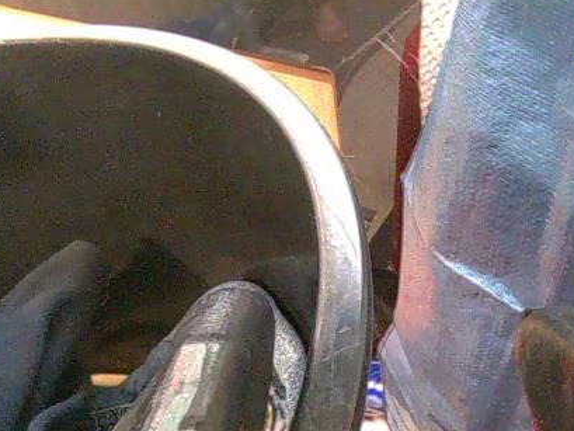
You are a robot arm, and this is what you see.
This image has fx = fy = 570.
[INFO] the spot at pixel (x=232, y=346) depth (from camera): 8 centimeters.
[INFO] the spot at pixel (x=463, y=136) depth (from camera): 33 centimeters.
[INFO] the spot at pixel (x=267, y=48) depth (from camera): 53 centimeters.
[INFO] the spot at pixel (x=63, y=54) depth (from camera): 23 centimeters.
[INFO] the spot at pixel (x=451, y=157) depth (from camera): 35 centimeters.
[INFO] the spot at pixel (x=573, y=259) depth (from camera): 30 centimeters.
